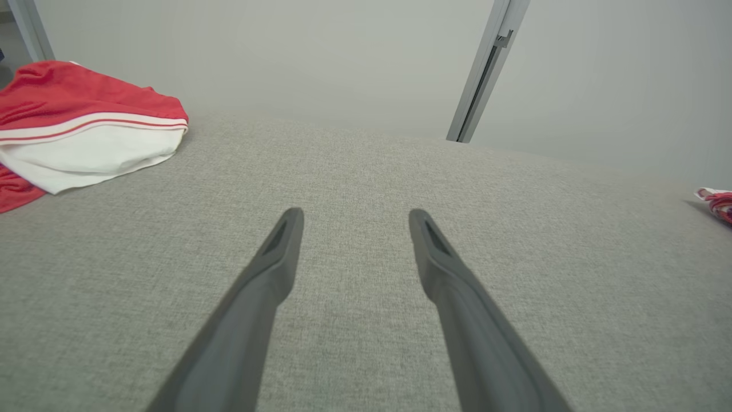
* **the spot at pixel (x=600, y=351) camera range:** 6.7 inches
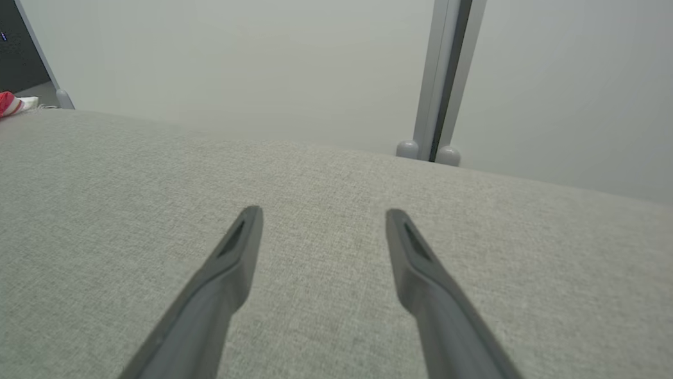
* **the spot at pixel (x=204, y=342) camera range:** 2.5 inches
